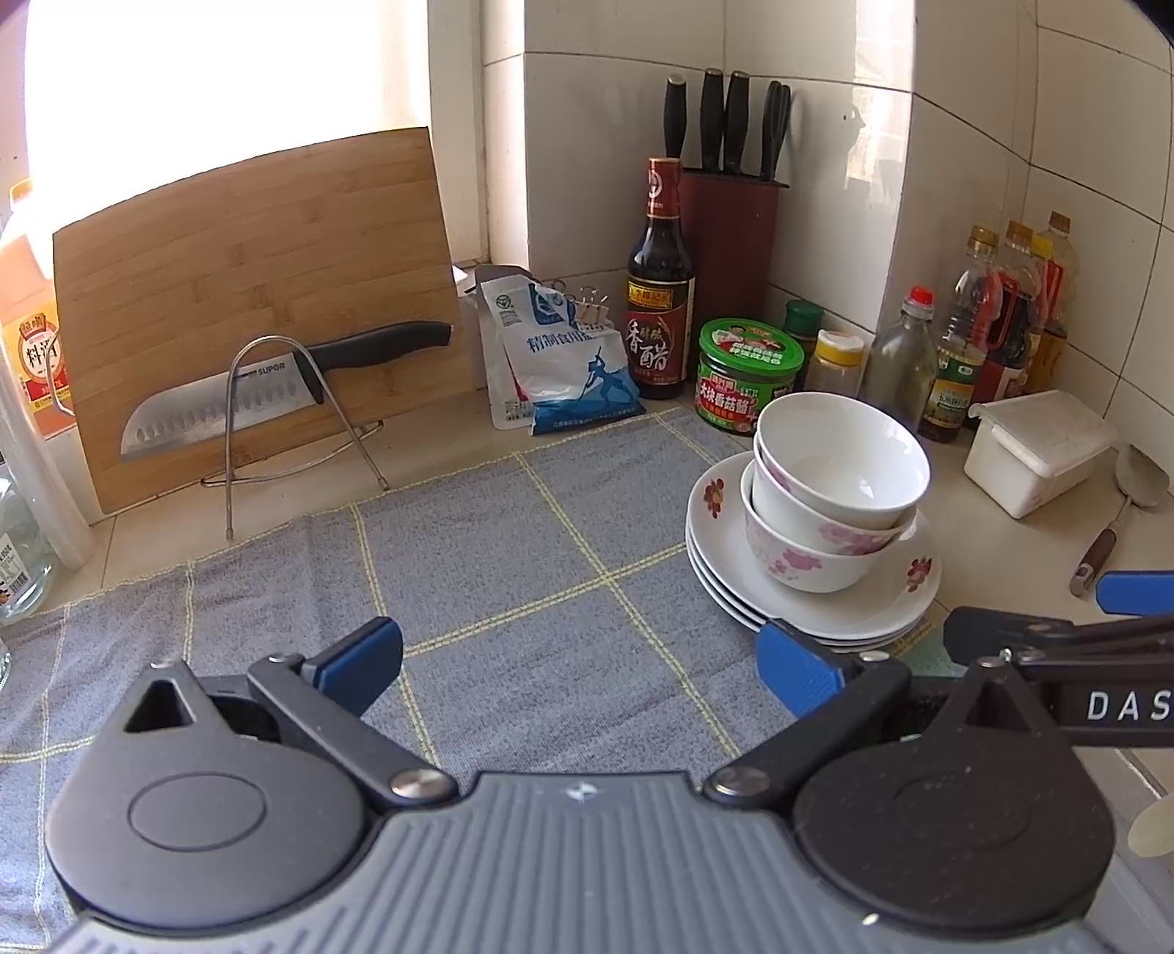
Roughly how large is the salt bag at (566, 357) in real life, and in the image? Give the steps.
True span ≈ 13.9 cm
Opposite edges: (541, 285), (590, 423)
Apparent span = √((590 − 541)² + (423 − 285)²) = 146 px
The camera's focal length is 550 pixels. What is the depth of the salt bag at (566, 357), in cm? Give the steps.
Distance = focal length × true span / apparent span = 550 × 13.9 / 146 = 52.4 cm
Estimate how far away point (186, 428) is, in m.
0.351
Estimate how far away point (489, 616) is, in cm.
34.4
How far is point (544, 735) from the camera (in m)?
0.277
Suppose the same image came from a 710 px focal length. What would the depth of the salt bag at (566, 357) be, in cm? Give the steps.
Distance = focal length × true span / apparent span = 710 × 13.9 / 146 = 67.6 cm
